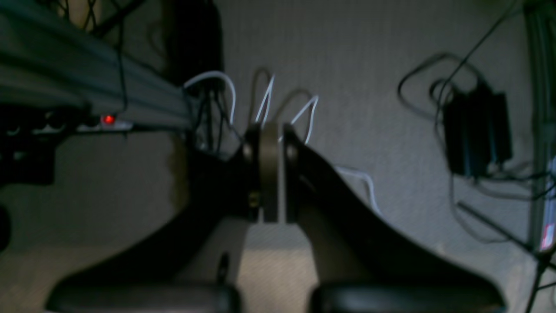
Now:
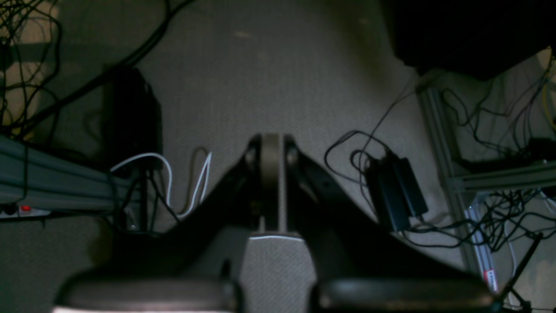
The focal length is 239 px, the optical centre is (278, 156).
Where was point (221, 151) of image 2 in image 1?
[284, 73]
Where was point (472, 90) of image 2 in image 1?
out of view
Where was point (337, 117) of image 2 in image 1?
[423, 36]
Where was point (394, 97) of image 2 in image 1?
[502, 12]
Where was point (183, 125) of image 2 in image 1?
[246, 42]
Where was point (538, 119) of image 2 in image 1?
out of view
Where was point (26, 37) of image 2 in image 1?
out of view
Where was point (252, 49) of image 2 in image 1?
out of view
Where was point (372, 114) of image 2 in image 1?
[468, 34]
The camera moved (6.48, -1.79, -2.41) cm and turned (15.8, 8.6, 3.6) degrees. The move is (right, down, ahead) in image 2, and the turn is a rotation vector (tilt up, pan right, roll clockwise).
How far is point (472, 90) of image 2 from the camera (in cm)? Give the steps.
In image 1: out of view, so can't triangulate
Depth ≈ 74.9 cm
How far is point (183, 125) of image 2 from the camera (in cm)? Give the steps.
In image 1: (246, 42)
Lens distortion: small
Corrected for the turn = (246, 42) rotated by (-15.8, -8.6, -3.6) degrees = (208, 116)
Shift in x = 208 − 183 = 25 px
Pixels from centre = 208 − 278 = -70 px
Depth = (focal length × move right − pixels from centre × move ahead) ÷ shift = (239 × 6.48 − (-70) × (-2.41)) ÷ 25 = (1548.72 − 168.7) ÷ 25 = 1380.02 ÷ 25 = 55.2 cm
